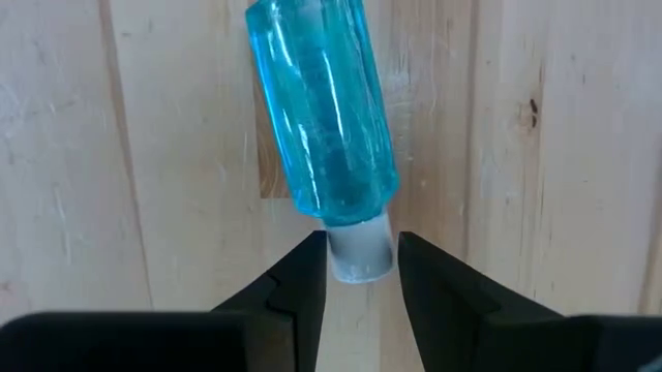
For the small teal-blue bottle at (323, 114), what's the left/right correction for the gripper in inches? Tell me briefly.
That's 0.5in left.

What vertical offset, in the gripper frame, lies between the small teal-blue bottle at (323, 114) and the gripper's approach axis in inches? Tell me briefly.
That's 1.6in up, gripper frame.

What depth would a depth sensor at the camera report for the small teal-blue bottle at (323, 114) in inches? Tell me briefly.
3.8in.

